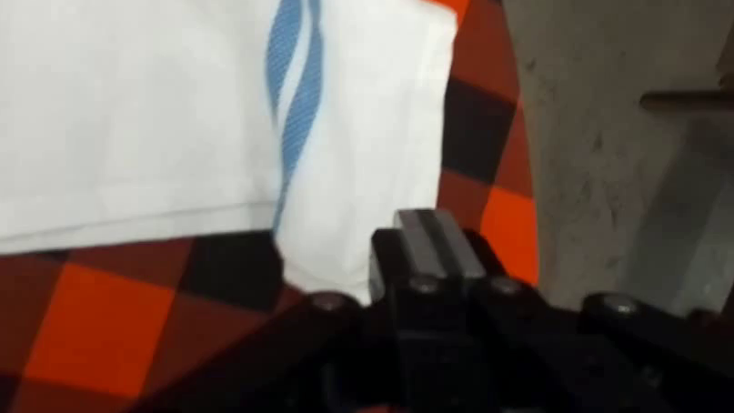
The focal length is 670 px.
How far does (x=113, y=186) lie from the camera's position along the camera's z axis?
9.06 inches

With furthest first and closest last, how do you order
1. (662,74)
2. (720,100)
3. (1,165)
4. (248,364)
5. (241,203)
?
(662,74), (720,100), (241,203), (1,165), (248,364)

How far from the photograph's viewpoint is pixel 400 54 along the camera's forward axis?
0.909 ft

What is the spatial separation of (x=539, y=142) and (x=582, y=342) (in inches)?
48.90

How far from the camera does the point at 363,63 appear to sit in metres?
0.269

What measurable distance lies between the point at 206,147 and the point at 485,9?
144mm

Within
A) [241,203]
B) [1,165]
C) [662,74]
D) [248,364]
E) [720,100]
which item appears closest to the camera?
[248,364]

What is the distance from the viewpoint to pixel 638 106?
1.420 m

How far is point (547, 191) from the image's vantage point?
4.330 feet

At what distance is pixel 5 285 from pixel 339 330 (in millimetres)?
155

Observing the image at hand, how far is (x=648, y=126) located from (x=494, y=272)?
141.5 cm

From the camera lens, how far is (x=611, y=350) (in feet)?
0.353

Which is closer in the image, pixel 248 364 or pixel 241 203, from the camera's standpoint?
pixel 248 364

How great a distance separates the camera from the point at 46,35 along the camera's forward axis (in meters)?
0.217

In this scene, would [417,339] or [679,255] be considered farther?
[679,255]

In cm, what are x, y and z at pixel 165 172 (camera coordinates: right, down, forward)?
(-7.4, -1.2, 23.9)

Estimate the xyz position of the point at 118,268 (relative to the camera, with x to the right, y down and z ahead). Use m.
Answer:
(-0.089, 0.023, 0.234)

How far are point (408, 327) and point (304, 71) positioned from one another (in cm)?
13.5

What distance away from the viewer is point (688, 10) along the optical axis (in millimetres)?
1463

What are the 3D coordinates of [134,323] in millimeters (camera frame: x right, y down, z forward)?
(-85, 43, 236)

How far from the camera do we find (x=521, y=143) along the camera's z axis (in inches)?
12.41

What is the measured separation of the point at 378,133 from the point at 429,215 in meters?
0.110

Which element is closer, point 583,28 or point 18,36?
point 18,36
